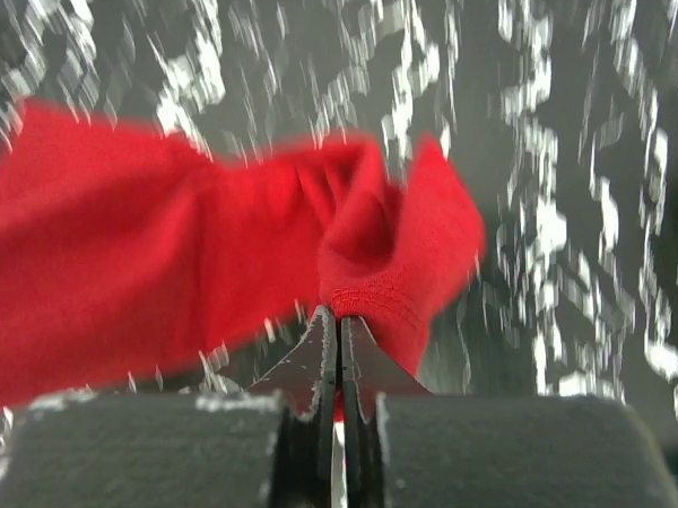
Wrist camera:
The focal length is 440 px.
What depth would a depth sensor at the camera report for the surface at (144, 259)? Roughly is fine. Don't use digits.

Three hundred forty-five millimetres

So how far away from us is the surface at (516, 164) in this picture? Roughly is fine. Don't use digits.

Three hundred ninety-six millimetres

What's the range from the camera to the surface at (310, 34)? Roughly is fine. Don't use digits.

Four hundred thirty-nine millimetres

